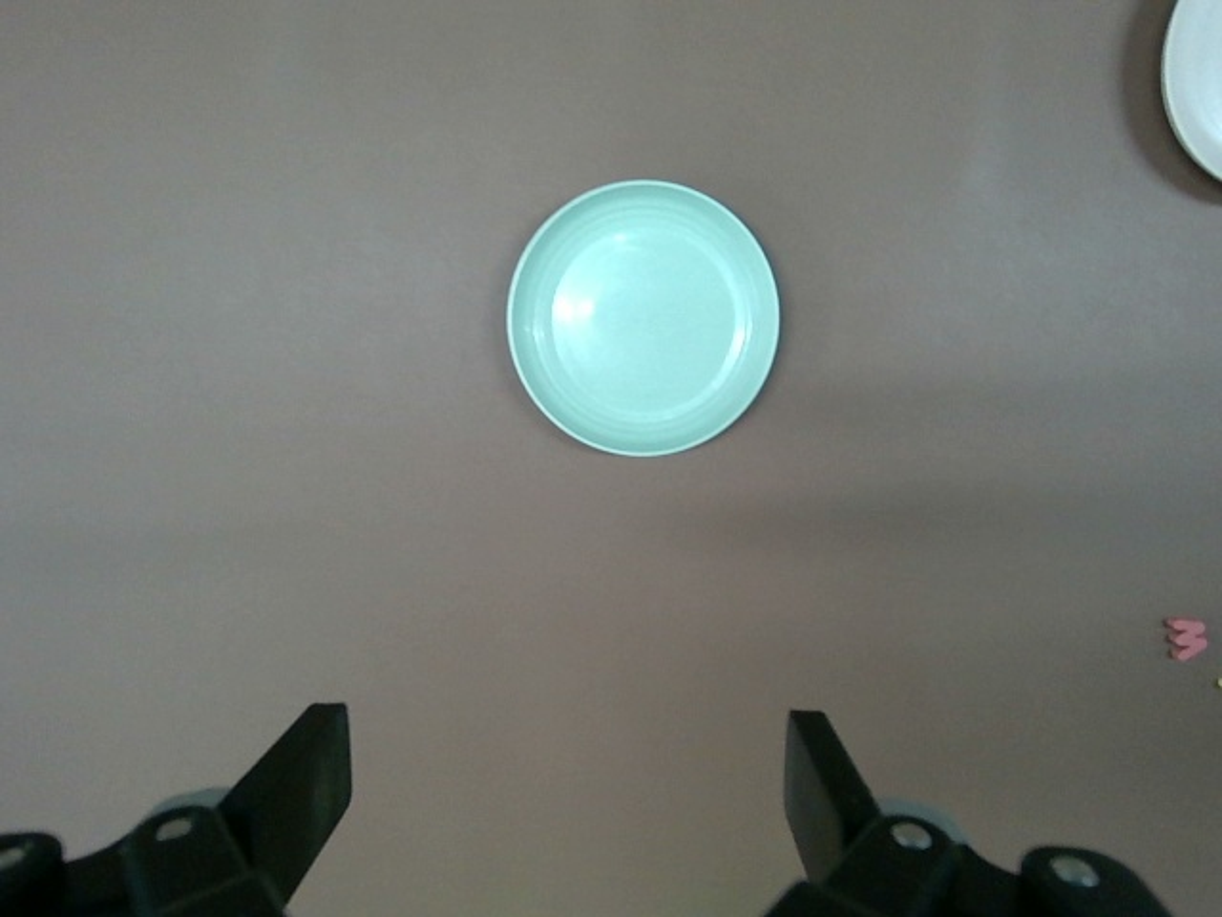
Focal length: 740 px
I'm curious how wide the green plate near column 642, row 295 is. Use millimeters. My estimate is 199 mm.
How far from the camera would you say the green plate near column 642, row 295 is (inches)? The depth is 22.1 in.
